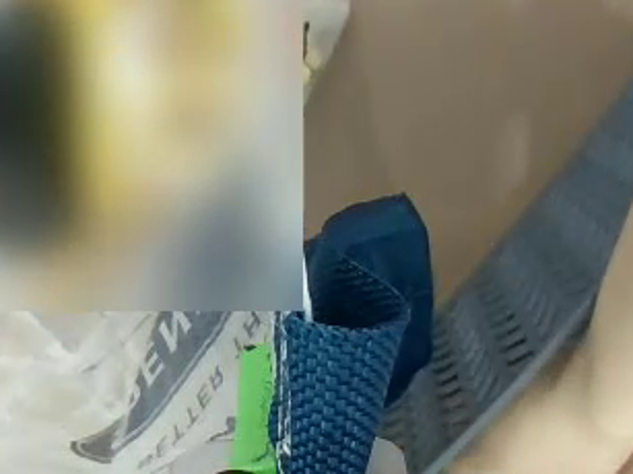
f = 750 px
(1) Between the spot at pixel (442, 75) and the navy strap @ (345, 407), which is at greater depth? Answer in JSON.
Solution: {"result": "spot at pixel (442, 75)"}
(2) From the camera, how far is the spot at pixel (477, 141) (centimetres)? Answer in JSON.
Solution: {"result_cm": 35.8}
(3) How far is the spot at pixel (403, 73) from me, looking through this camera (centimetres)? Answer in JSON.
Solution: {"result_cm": 35.0}
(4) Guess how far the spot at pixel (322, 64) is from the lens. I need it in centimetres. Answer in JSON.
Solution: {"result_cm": 34.1}
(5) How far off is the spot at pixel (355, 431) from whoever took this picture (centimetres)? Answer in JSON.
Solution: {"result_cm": 9.7}
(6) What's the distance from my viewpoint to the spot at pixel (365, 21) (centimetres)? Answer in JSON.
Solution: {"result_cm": 34.4}
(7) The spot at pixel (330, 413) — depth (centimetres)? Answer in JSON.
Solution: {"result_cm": 9.7}
